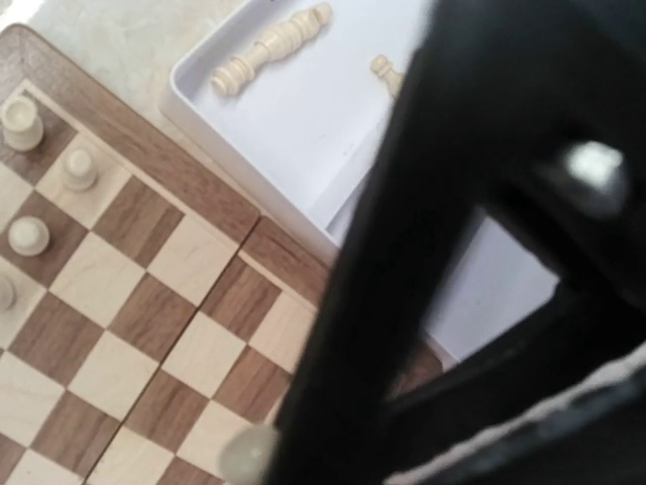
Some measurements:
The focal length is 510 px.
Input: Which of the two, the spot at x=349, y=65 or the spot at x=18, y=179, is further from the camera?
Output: The spot at x=349, y=65.
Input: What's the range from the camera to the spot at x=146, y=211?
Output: 21.9 cm.
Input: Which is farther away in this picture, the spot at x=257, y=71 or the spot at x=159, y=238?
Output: The spot at x=257, y=71.
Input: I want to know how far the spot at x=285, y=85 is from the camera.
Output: 27.6 cm.
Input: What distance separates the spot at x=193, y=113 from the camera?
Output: 22.0 cm.
